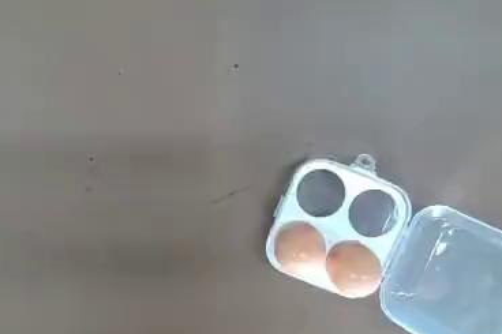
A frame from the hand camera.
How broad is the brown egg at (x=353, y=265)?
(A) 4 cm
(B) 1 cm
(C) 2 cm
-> (A)
